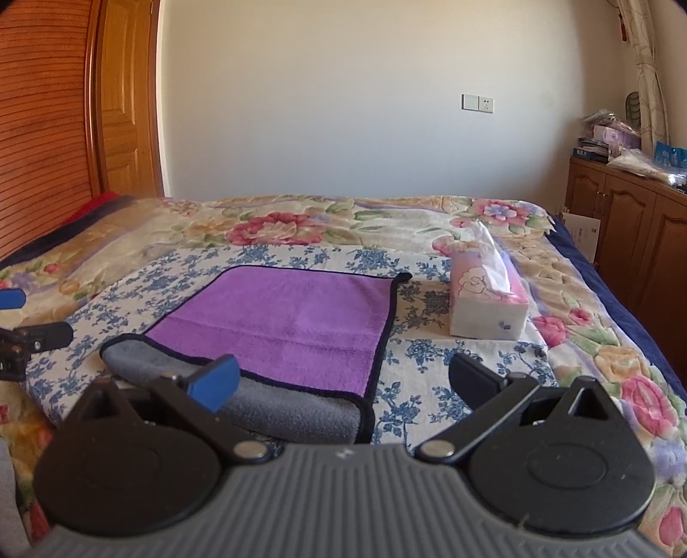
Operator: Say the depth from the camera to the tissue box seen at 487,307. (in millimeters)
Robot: About 324mm from the camera.
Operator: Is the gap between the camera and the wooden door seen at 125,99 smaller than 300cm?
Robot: Yep.
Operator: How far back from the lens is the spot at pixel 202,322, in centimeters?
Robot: The camera is 36.8cm from the spot at pixel 202,322.
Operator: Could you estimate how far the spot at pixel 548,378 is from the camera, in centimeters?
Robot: Close to 27.1cm.
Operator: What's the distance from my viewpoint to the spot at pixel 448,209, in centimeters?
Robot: It's roughly 87.2cm from the lens.
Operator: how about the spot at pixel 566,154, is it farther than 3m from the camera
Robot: Nope.
